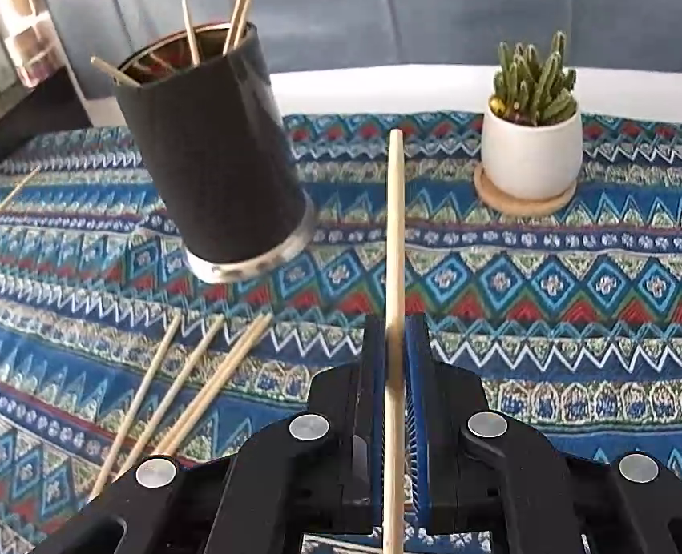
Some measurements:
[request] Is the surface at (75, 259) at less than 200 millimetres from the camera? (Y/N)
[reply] N.
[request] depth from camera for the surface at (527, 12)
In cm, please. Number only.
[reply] 44.0
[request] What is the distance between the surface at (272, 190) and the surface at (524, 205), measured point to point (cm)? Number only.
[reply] 18.7
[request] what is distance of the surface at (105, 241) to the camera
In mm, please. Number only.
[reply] 445
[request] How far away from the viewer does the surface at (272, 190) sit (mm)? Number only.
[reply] 344
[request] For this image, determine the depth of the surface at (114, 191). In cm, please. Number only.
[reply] 50.5
